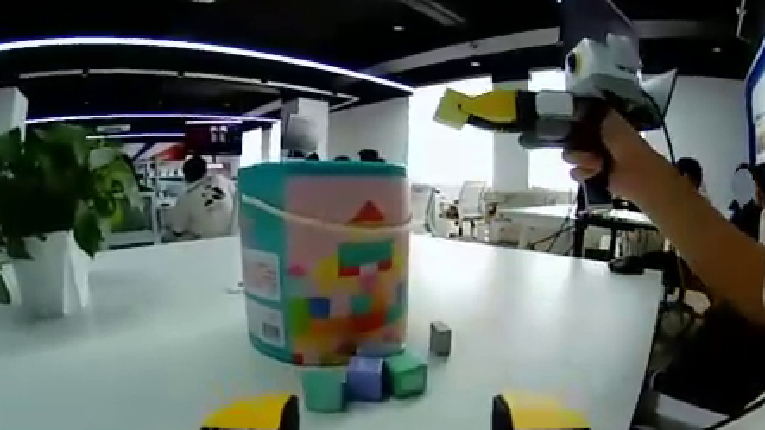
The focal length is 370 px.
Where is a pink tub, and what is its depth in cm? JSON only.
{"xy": [327, 263], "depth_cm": 33.5}
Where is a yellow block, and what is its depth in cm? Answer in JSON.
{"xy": [456, 109], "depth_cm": 30.3}
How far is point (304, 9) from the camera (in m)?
3.286
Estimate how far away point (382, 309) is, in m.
0.367
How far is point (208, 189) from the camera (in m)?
2.493
